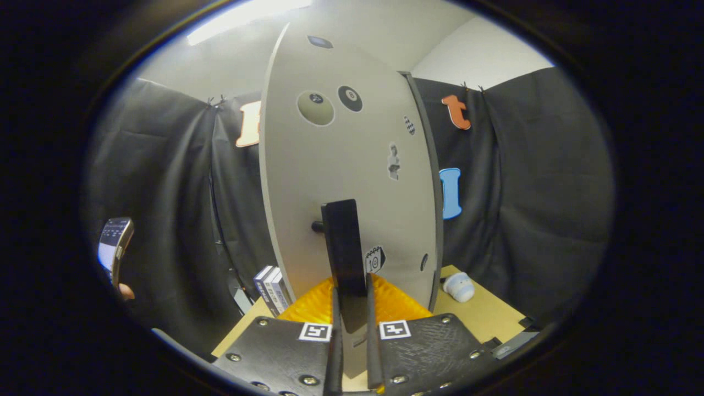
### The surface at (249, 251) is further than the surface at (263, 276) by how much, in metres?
approx. 0.187 m

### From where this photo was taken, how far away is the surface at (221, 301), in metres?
approx. 0.606 m

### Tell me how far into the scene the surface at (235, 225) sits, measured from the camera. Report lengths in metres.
approx. 0.721 m

